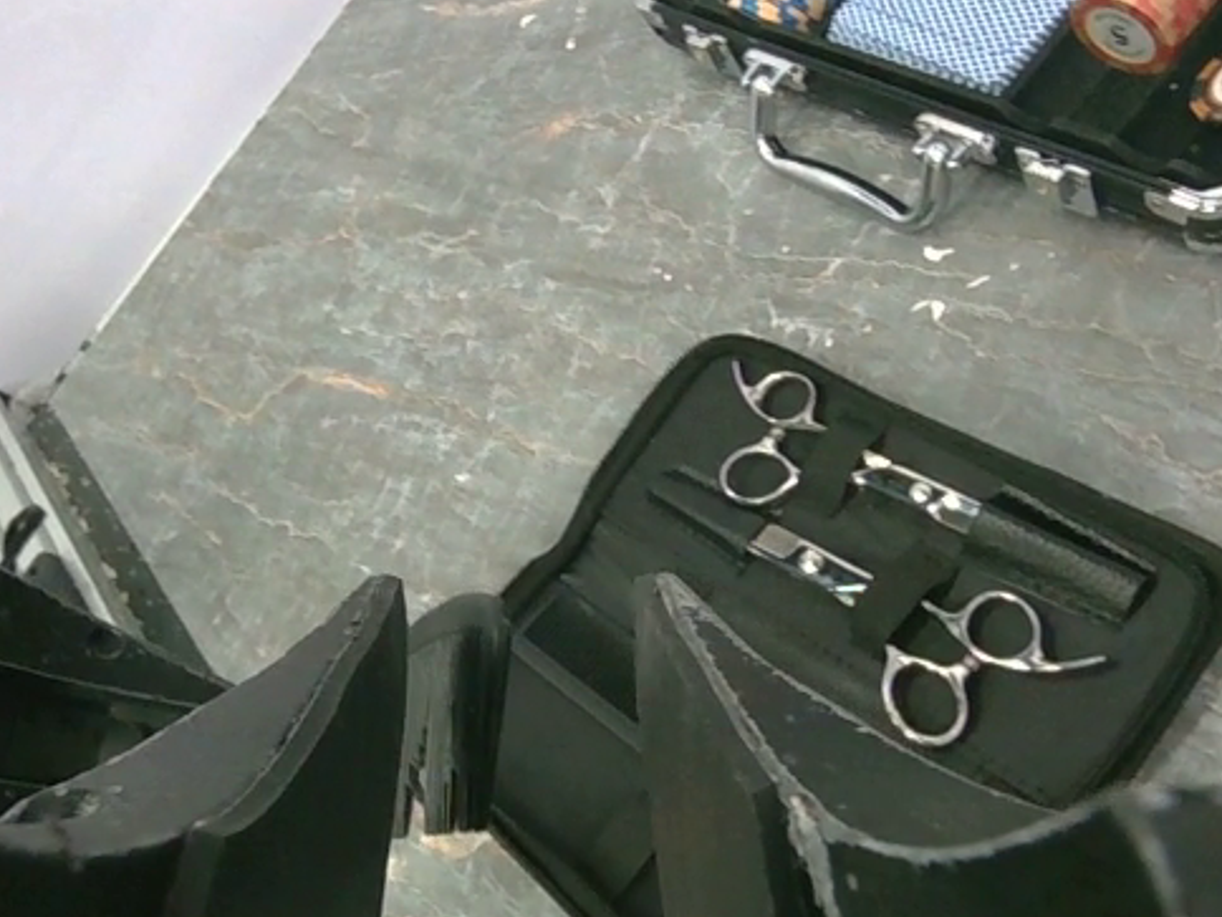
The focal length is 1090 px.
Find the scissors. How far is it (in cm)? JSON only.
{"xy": [1028, 660], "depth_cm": 32.8}
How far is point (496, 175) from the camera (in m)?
0.585
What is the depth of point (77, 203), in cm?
79.6
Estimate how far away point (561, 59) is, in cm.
59.4
